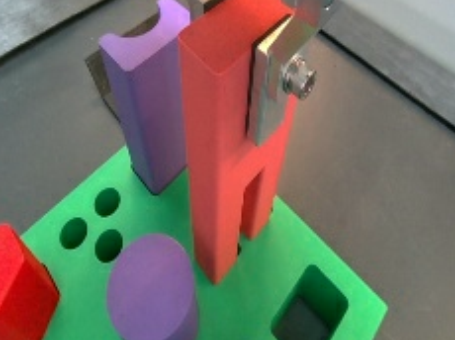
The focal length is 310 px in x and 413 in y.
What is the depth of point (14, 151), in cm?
35.4
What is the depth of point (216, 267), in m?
0.214
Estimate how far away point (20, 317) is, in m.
0.188
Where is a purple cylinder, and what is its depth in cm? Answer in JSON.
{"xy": [153, 301], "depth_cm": 17.2}
